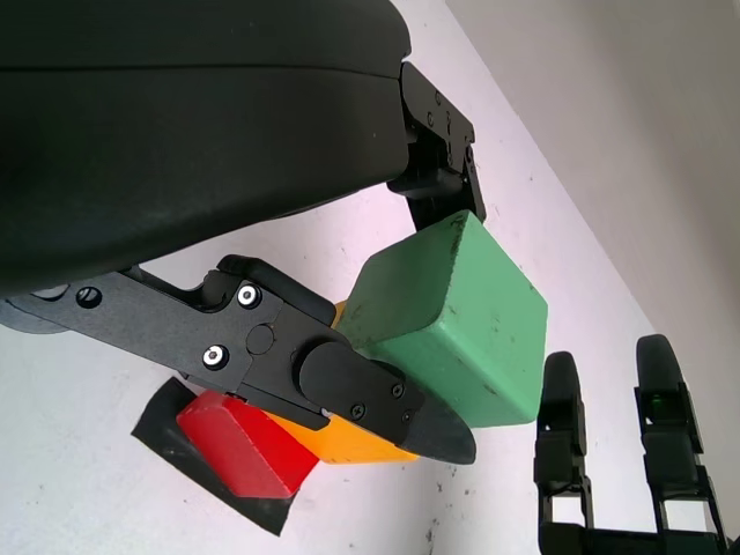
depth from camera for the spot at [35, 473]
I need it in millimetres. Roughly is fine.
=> The depth is 164 millimetres.
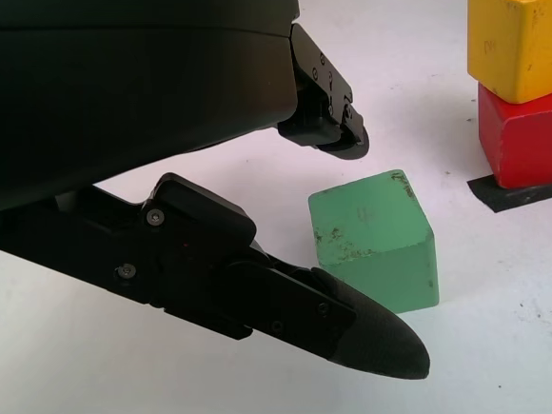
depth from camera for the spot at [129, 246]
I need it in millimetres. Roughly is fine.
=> The depth is 78 millimetres.
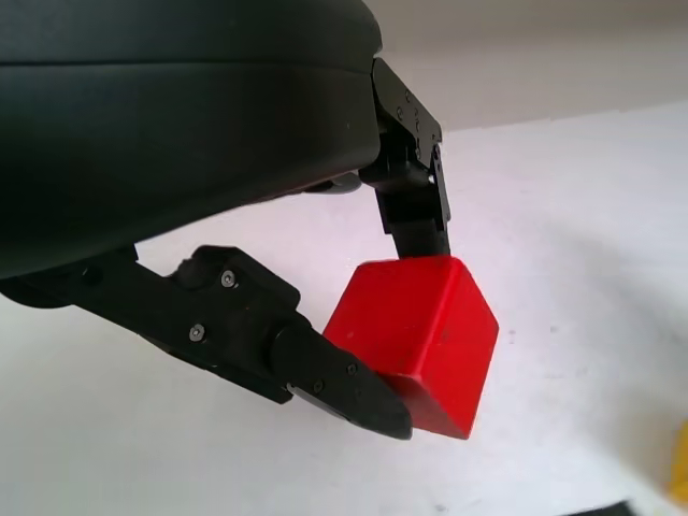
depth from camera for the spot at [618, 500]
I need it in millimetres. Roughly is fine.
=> The depth is 208 millimetres.
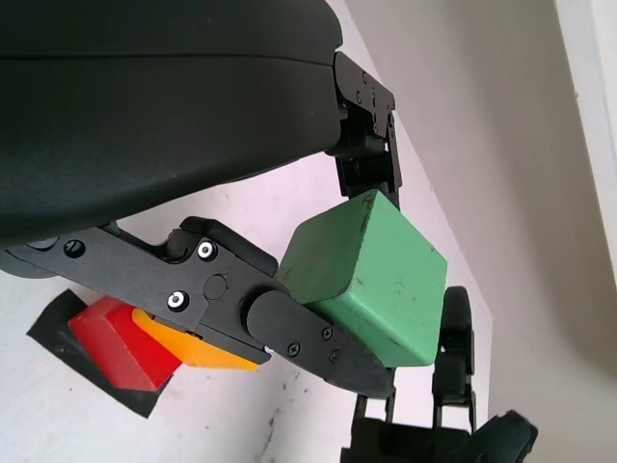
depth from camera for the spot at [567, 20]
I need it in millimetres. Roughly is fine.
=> The depth is 382 millimetres.
